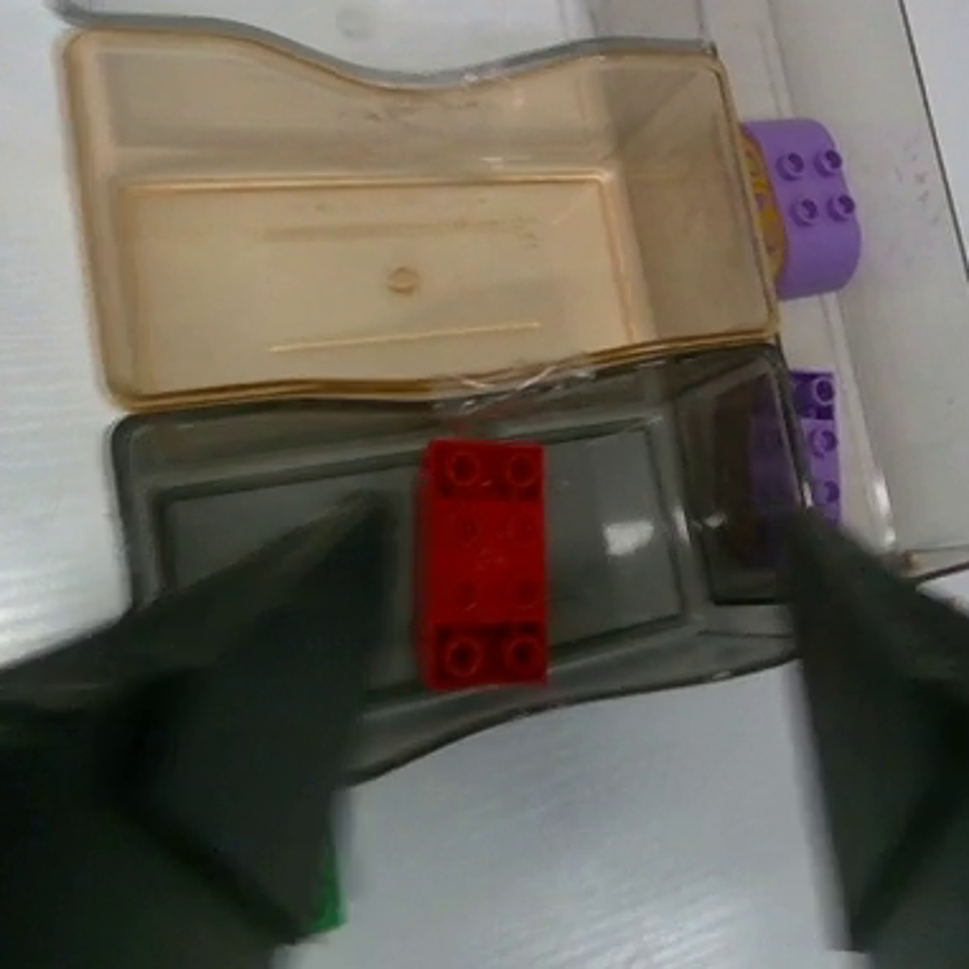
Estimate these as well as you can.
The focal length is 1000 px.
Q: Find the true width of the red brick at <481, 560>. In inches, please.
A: Approx. 1.3 in
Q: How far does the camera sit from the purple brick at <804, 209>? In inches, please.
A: Approx. 13.0 in
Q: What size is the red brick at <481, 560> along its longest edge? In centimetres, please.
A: Approx. 6.3 cm
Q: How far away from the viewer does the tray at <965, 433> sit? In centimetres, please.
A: Approx. 32.8 cm
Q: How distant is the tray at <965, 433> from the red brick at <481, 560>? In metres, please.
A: Approx. 0.167 m
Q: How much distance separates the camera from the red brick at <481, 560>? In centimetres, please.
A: Approx. 26.0 cm
